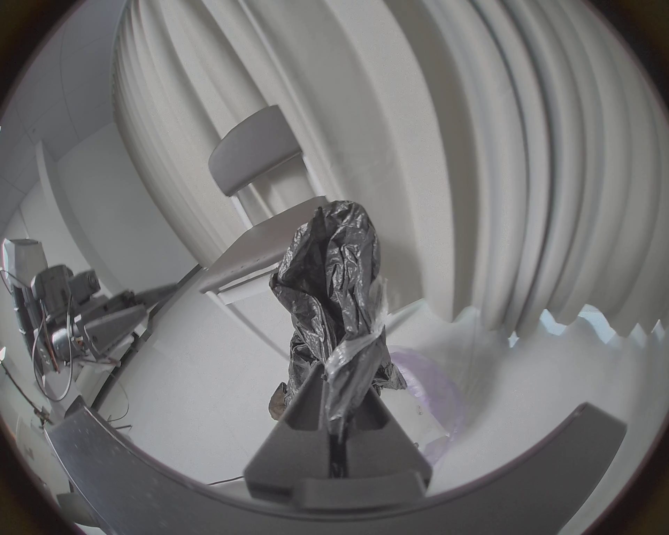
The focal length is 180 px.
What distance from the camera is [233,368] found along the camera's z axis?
0.72 metres

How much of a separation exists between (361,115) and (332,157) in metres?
0.11

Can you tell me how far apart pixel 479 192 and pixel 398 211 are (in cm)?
19.3

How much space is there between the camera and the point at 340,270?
0.07m

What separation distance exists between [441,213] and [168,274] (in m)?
3.17

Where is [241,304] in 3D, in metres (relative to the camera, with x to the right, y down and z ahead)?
(-0.636, 0.249, 1.157)

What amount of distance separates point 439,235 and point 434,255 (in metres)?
0.07

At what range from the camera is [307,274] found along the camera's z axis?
77mm

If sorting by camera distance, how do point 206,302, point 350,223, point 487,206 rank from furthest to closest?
point 206,302 > point 487,206 > point 350,223

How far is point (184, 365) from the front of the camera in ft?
2.79

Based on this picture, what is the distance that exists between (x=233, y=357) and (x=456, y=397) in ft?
3.04

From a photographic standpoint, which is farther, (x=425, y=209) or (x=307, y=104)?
(x=425, y=209)

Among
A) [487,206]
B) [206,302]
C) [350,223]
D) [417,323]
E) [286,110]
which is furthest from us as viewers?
[206,302]

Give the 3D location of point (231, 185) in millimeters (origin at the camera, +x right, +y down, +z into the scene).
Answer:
(-384, -311, 589)

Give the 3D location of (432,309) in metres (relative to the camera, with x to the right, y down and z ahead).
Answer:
(0.329, 0.136, 0.545)

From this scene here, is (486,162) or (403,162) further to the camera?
(403,162)

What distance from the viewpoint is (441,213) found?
1.029 feet

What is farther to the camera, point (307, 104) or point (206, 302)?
point (206, 302)

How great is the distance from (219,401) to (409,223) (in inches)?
39.30

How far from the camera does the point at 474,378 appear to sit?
35.9 centimetres

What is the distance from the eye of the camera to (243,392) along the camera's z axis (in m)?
0.60

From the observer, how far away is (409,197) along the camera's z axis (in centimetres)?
39.9

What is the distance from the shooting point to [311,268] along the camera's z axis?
7.7 centimetres
